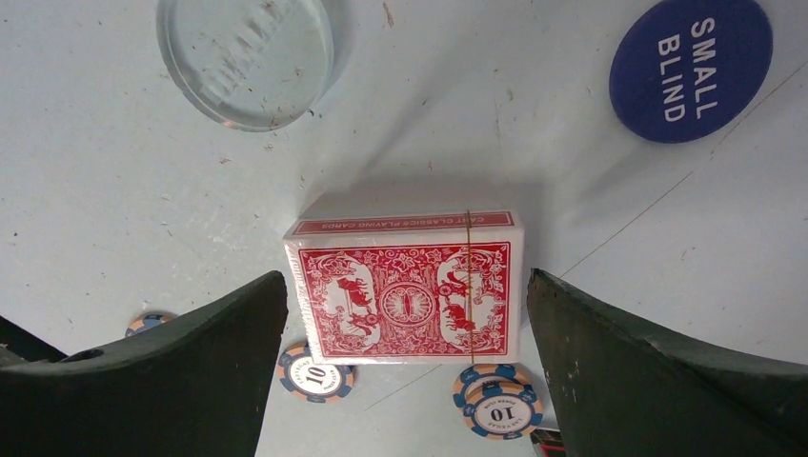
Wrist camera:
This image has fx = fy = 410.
How far does the red card deck at pixel [408, 280] lie from the point of view of this shot? Report lengths in cm. Roughly is fine. Use a full sentence.
The camera is separated from the red card deck at pixel [408, 280] by 16 cm.
What's the spatial distance between the blue disc at pixel [691, 62] and the red card deck at pixel [408, 280]? Report lengths in cm. Roughly is fine. Use a full sentence.
The blue disc at pixel [691, 62] and the red card deck at pixel [408, 280] are 12 cm apart.
What's the actual width across the red card deck at pixel [408, 280]? Report lengths in cm. Roughly is fine. Use a full sentence.
The width across the red card deck at pixel [408, 280] works out to 9 cm.
